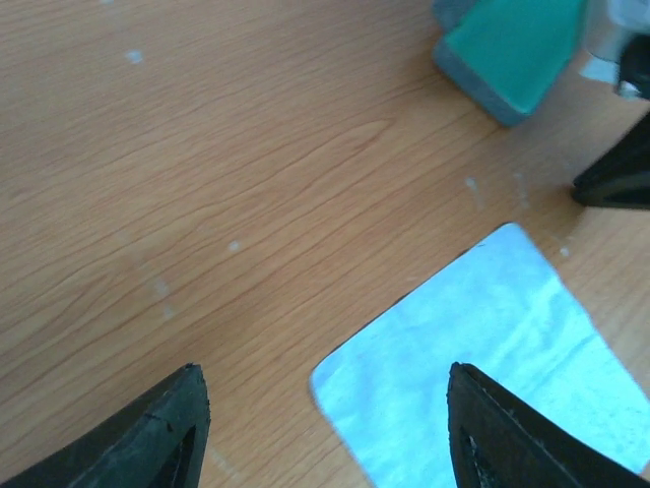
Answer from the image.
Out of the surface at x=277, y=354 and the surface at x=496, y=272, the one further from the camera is the surface at x=496, y=272.
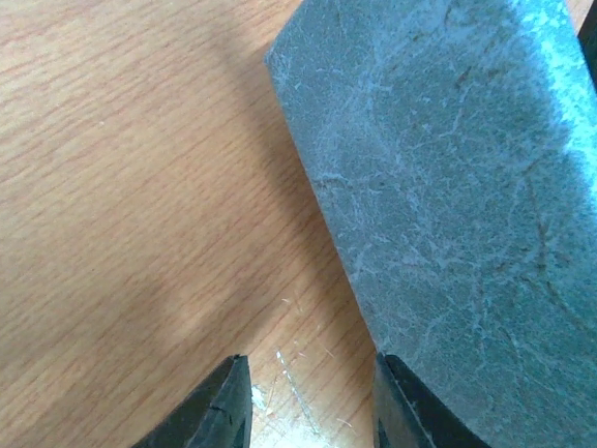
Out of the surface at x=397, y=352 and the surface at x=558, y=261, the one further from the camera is the surface at x=397, y=352.
